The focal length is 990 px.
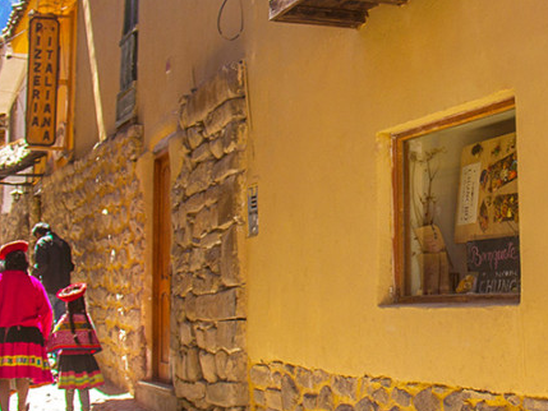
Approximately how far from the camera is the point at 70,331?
351 inches

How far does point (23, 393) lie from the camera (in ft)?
29.2

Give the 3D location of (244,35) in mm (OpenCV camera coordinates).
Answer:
(-223, -1301, 7555)

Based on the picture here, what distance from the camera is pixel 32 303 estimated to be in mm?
8960

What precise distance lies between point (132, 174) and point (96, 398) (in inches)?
96.0

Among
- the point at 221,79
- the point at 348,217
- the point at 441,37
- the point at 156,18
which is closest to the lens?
the point at 441,37

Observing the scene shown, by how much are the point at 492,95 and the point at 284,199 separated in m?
2.54

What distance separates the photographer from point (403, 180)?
213 inches

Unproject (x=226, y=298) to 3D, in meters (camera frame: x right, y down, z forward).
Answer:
(-0.35, 0.69, 7.56)

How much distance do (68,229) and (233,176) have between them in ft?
25.3

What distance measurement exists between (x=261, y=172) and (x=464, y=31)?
276cm

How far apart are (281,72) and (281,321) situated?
66.7 inches

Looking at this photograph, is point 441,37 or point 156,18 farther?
point 156,18

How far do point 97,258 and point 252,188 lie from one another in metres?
5.85

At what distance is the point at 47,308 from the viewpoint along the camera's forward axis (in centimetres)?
914

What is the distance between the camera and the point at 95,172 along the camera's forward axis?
42.3 feet

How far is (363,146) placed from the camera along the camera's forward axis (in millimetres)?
5581

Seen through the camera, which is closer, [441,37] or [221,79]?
[441,37]

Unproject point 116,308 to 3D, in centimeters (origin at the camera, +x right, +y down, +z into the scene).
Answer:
(-179, 117, 1167)

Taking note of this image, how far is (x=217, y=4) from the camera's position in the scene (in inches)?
325

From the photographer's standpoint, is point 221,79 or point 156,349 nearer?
point 221,79

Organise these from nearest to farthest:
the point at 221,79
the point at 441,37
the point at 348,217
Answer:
the point at 441,37 < the point at 348,217 < the point at 221,79

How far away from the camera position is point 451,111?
4753 millimetres
